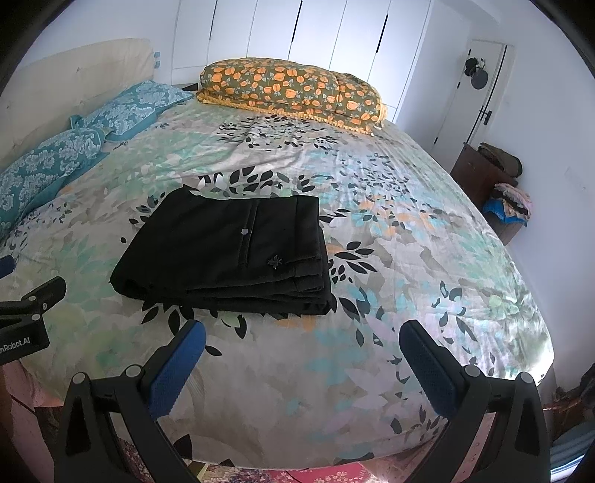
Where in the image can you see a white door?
(472, 93)

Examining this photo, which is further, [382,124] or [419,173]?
[382,124]

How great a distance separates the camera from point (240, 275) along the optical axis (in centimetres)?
27.9

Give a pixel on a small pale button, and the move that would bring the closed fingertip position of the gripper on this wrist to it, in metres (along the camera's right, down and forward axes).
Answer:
(244, 231), offset (-0.083, -0.072, 0.201)

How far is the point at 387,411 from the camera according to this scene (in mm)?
218

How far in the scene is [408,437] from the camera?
0.200m

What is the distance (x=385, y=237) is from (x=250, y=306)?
12.49 inches

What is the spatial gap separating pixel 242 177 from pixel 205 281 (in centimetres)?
34.8

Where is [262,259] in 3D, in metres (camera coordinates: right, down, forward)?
(-0.050, 0.004, 0.298)

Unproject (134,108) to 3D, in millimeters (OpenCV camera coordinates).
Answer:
(-763, -682, 680)

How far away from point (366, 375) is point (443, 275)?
29.0 cm

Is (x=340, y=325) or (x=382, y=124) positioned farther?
(x=382, y=124)

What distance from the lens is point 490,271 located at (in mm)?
453

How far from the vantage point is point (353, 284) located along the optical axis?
14.13 inches

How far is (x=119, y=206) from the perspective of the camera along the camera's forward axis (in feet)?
1.309

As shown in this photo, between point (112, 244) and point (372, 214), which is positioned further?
point (372, 214)

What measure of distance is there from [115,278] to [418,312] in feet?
1.540

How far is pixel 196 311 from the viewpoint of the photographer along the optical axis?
0.915 ft

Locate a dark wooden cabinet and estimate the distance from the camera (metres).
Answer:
(480, 175), 1.363 metres

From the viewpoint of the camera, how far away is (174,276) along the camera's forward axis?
0.267m
